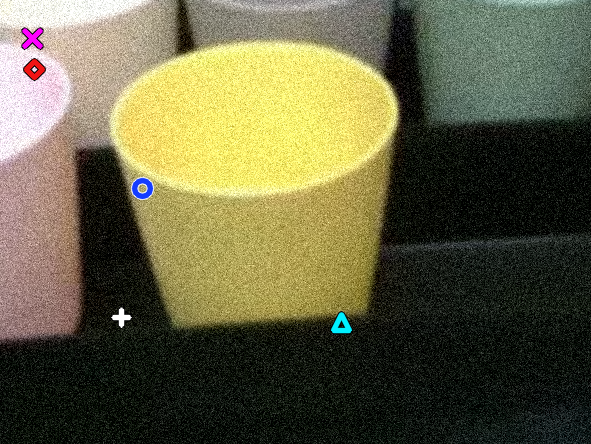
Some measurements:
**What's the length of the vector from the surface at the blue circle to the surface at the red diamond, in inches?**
It comes to 2.6 in.

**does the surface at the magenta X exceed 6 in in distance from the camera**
yes

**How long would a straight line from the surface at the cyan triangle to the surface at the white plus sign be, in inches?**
Looks like 3.8 in.

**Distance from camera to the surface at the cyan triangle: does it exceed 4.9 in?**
yes

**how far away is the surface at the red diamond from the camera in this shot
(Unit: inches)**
About 11.4 in from the camera.

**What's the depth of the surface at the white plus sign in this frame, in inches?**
The depth is 13.0 in.

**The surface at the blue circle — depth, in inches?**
Its depth is about 9.8 in.

